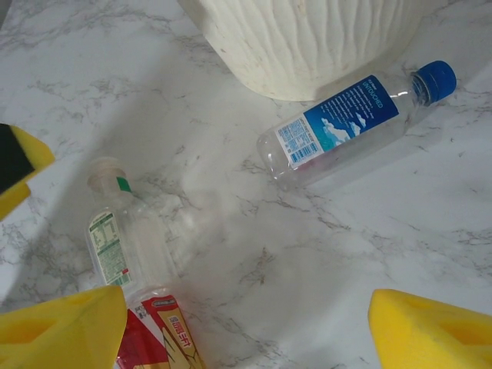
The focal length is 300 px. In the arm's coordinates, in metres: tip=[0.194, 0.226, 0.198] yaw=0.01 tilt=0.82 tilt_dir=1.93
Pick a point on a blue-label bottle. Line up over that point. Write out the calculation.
Blue-label bottle: pixel (346, 127)
Spot straight below the gripper: (323, 294)
Offset right in the picture ≈ 0.034 m
Offset up in the picture ≈ 0.123 m
Picture right, in the arm's axes = (cos(yaw), sin(yaw)) = (cos(0.01), sin(0.01)) = (1.000, 0.010)
Picture up, in the arm's axes = (-sin(yaw), cos(yaw)) = (-0.010, 1.000)
Move = offset right × picture right + offset up × picture up = 0.034 × (1.000, 0.010) + 0.123 × (-0.010, 1.000) = (0.033, 0.123) m
Goal = tip + move = (0.194, 0.226) + (0.033, 0.123) = (0.227, 0.349) m
Length of the move = √(0.033² + 0.123²) = 0.127 m
Lined up to begin with (within 0.02 m)? 0.127 ≥ 0.02, so no
